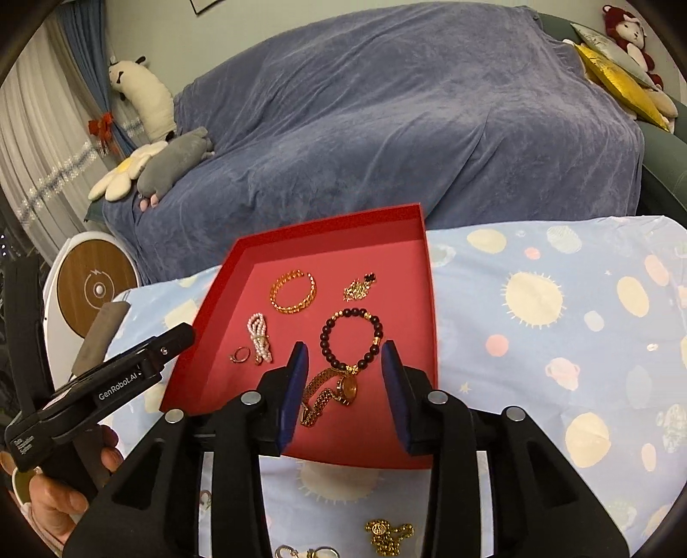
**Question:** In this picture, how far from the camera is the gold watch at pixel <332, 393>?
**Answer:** Somewhere near 20.4 cm.

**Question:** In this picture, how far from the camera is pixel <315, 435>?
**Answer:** Somewhere near 18.4 cm.

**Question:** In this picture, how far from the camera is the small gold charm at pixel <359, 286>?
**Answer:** Somewhere near 27.5 cm.

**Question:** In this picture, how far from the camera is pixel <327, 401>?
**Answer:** Somewhere near 20.2 cm.

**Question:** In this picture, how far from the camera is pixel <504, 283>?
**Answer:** Somewhere near 22.6 cm.

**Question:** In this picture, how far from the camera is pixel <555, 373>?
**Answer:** Somewhere near 15.0 cm.

